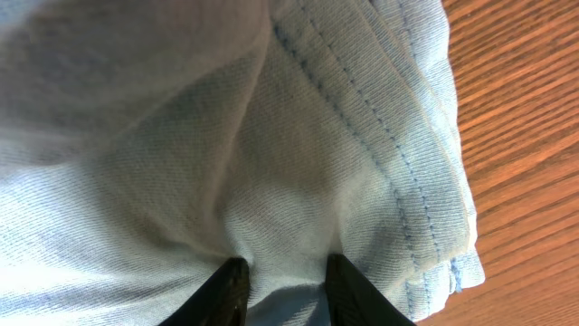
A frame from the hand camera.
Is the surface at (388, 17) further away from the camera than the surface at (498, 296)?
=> no
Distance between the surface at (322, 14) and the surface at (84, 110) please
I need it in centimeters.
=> approximately 5.4 cm
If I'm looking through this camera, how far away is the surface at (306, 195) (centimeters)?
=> approximately 8.0 cm
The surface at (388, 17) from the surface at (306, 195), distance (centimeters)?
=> approximately 4.7 cm
